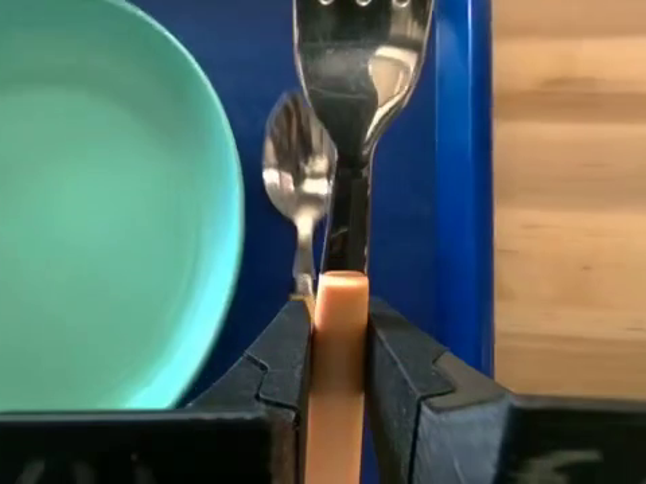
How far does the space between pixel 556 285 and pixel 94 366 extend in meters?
0.234

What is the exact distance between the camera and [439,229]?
0.727 ft

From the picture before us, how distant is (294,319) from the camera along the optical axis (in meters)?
0.091

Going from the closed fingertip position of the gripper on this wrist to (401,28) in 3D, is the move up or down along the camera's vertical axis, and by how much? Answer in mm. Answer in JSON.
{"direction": "up", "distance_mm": 65}

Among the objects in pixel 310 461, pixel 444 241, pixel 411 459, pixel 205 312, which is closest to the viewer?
pixel 411 459

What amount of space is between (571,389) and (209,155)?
20.6cm

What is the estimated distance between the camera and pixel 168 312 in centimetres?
21.7

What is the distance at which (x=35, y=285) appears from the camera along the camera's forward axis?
22.6 cm

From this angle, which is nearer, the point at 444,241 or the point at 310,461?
the point at 310,461

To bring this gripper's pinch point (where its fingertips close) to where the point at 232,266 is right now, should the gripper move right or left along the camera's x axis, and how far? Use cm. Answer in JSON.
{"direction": "left", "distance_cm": 4.1}

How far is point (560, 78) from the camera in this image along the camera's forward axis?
231 mm

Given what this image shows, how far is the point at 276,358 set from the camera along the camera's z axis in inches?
2.82

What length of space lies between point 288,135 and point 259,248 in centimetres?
6.0

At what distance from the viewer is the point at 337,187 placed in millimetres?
97

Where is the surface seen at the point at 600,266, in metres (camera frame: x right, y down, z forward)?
(0.132, 0.012, 0.218)

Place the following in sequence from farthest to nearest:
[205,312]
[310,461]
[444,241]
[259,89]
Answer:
[259,89]
[444,241]
[205,312]
[310,461]

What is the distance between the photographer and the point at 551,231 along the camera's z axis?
8.73 inches

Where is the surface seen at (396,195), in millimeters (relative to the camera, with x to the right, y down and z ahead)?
(37, -24, 228)

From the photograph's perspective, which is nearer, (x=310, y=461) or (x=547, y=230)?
(x=310, y=461)

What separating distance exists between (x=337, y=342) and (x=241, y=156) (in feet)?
0.545

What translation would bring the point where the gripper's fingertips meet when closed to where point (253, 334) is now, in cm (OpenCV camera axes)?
(-3.7, 2.8, 11.2)

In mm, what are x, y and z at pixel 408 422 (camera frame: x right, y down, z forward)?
(13, 28, 68)

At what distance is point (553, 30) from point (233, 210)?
190mm

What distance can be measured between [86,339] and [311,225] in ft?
0.435

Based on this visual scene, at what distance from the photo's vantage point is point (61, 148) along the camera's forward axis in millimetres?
235

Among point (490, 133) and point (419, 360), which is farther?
point (490, 133)

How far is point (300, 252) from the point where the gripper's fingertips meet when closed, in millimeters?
111
